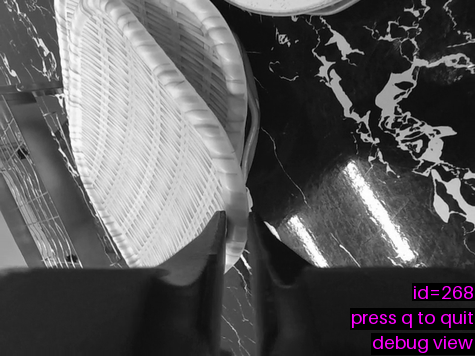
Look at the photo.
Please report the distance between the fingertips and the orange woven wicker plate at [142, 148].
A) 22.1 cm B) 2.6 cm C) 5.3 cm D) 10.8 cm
D) 10.8 cm
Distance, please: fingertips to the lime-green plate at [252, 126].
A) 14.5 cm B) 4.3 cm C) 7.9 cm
C) 7.9 cm
